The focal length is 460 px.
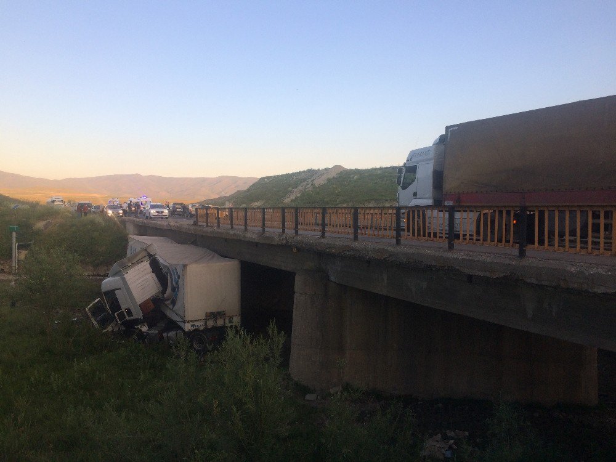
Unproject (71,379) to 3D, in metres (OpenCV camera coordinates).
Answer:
(-6.24, 3.90, 12.08)

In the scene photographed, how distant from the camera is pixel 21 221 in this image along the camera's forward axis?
39688 millimetres

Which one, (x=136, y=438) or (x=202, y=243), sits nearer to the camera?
(x=136, y=438)

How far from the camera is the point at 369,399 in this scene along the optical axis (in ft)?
34.8

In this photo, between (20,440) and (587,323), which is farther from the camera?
(20,440)

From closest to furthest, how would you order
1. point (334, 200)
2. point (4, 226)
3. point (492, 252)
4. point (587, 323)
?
point (587, 323) → point (492, 252) → point (4, 226) → point (334, 200)

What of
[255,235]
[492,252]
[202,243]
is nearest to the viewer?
[492,252]

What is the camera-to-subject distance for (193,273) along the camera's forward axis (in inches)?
566

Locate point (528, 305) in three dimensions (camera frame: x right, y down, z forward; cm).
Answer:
(299, 101, 623)

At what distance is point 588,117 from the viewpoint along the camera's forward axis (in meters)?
8.80

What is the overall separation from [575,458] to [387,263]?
16.0 ft

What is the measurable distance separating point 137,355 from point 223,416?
373 inches

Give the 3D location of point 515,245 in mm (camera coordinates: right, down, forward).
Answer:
(3223, 225, 7133)

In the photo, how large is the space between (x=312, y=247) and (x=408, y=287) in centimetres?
350

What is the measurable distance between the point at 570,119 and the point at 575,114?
0.37 feet

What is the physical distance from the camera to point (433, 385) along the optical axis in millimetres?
10875

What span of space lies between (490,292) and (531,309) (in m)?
0.71

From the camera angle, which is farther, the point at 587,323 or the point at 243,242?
the point at 243,242

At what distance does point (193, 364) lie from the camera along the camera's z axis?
21.0 ft

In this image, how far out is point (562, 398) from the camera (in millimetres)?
10562

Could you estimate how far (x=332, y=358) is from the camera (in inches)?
437

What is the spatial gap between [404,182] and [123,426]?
12.1 meters

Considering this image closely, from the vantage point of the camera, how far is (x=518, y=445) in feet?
20.1
